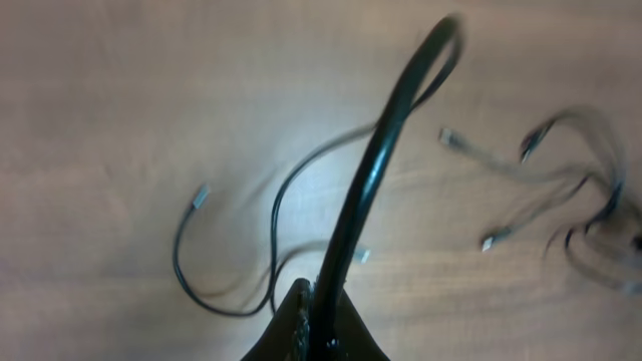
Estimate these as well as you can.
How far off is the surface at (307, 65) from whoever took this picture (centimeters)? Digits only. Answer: 41.8
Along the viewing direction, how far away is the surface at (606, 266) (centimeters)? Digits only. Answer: 48.3
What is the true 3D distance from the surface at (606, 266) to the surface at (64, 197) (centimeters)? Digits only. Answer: 72.2
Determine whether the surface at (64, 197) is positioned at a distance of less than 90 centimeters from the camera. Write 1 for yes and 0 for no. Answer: 1
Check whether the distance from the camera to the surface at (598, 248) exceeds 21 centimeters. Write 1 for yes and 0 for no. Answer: 1
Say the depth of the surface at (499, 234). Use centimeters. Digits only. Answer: 45.0
